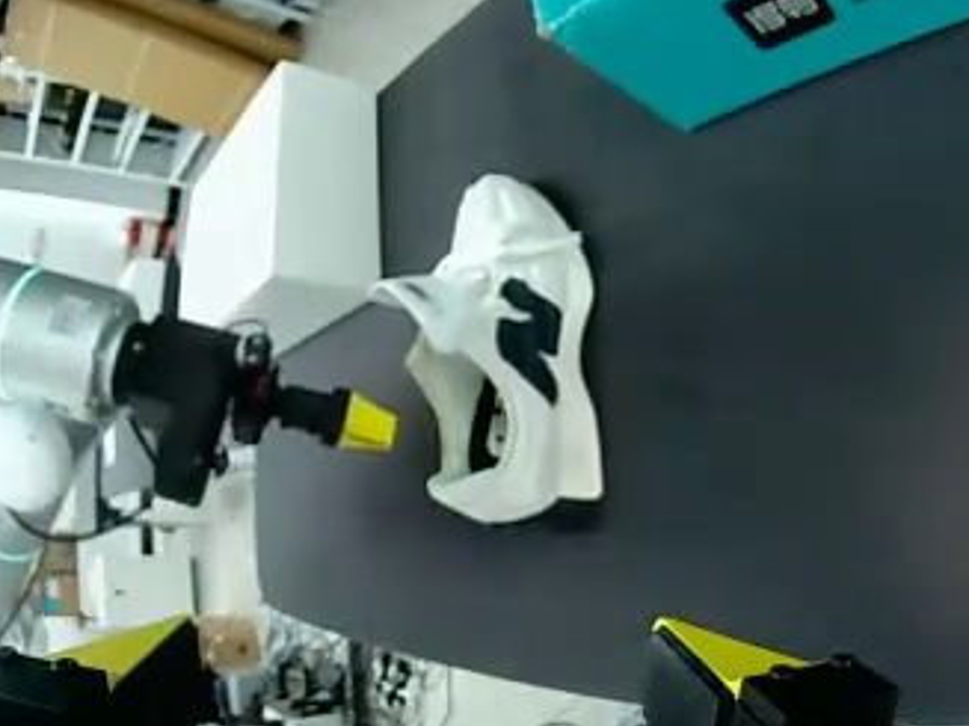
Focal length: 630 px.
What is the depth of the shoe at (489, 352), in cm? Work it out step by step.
Real size ~ 13.6 cm
Edge pixels: (413, 375), (584, 325)
Apparent size = sqrt((584 - 413)**2 + (375 - 325)**2) = 178 px
Depth = focal length * real size / apparent size = 630 * 13.6 / 178 = 48.1 cm
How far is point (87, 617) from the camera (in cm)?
362.8
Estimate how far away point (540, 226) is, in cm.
47.1
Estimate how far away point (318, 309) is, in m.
0.762
